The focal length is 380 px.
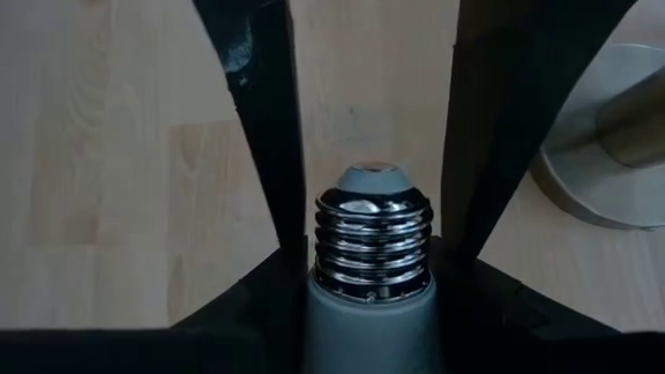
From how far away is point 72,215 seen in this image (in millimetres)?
227

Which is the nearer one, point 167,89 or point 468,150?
point 468,150

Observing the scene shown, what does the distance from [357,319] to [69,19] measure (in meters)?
0.295

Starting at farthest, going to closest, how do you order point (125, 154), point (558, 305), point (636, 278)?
point (125, 154)
point (636, 278)
point (558, 305)

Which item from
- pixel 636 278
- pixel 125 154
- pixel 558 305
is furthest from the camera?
pixel 125 154

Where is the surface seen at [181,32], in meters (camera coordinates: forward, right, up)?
(0.246, -0.101, 0.103)

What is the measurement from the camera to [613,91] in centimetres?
20.8

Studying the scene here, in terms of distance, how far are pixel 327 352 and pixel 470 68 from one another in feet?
0.215

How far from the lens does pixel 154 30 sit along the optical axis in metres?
0.248

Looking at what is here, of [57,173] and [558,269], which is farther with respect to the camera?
[57,173]

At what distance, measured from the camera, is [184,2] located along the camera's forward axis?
25.0cm

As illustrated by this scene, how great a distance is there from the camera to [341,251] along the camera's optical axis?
3.09 inches

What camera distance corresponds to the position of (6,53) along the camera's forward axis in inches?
9.91

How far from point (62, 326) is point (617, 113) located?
0.326 m

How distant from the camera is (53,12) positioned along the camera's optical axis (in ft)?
0.838

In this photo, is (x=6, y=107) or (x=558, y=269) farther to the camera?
(x=6, y=107)

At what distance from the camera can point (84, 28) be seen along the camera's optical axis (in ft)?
0.824

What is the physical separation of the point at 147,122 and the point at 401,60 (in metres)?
0.165

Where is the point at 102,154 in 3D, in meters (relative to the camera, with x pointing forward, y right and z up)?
(0.233, -0.146, 0.021)

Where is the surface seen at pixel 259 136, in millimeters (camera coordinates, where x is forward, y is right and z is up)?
(70, -14, 9)

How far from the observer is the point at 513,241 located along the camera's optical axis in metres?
0.208

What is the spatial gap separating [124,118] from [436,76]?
0.656 feet

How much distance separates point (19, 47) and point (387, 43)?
251 millimetres
